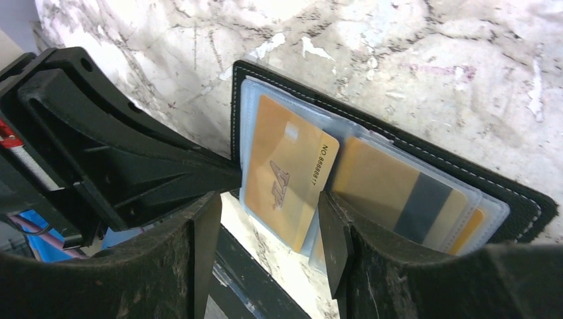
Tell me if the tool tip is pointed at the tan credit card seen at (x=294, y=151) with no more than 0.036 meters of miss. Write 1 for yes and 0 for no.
1
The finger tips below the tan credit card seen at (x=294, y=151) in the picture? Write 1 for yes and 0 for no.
1.
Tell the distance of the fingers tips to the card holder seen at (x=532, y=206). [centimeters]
That's about 10.6 centimeters.
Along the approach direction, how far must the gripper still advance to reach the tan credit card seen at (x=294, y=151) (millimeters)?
I'd say 22 millimeters.
